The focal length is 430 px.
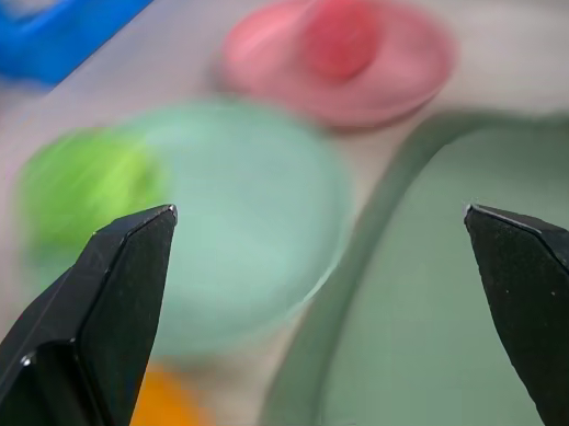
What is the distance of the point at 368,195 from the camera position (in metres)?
0.269

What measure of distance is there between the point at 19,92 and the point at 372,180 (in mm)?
324

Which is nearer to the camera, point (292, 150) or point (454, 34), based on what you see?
point (292, 150)

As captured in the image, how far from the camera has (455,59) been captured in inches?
14.32

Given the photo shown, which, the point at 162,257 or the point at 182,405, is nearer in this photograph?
the point at 162,257

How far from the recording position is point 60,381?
62 mm

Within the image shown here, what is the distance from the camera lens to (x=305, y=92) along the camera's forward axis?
0.339 meters

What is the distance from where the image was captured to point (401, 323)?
21.5 centimetres

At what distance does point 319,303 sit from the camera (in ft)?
0.735

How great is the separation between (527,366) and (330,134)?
0.244m

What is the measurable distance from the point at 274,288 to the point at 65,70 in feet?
0.982

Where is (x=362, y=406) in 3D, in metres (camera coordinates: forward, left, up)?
(0.193, -0.034, -0.086)

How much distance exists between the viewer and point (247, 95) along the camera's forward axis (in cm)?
33.0

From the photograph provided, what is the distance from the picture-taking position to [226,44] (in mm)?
371

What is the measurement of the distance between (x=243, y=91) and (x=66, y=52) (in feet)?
0.575

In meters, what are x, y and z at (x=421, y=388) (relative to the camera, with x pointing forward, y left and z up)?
(0.196, -0.061, -0.079)

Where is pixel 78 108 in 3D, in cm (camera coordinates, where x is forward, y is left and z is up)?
(36.0, 17.3, 8.8)

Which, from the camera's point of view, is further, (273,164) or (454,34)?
(454,34)

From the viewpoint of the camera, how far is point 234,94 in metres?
0.352

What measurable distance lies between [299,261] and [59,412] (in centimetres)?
18.1

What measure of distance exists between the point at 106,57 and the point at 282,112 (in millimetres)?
209

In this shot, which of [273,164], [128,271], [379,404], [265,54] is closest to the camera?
[128,271]

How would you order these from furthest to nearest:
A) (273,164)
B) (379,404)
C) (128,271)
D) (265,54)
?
(265,54)
(273,164)
(379,404)
(128,271)
